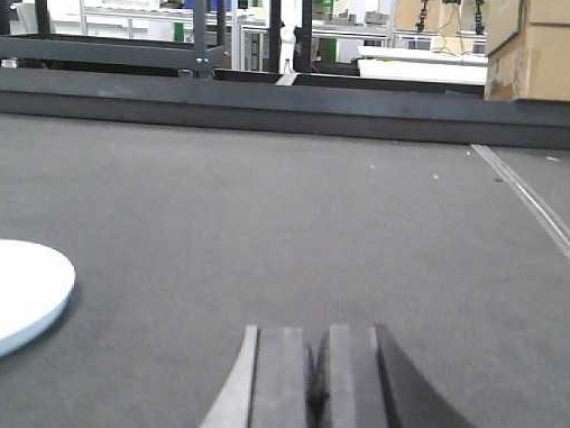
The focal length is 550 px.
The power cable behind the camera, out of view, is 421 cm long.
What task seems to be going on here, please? Unclear; perhaps reaching over a tabletop
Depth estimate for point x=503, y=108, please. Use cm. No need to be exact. 93 centimeters
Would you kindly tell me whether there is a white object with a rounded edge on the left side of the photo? Yes, there is a white object with a rounded edge on the left.
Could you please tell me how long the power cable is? The power cable is 421 cm long.
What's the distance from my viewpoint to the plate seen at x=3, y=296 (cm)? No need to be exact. 45 centimeters
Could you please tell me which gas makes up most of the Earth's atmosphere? Nitrogen makes up most of the Earth's atmosphere.
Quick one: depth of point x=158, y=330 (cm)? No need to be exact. 42 centimeters
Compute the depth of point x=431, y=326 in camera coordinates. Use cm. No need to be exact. 43 centimeters
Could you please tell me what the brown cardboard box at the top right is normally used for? Storing or shipping goods
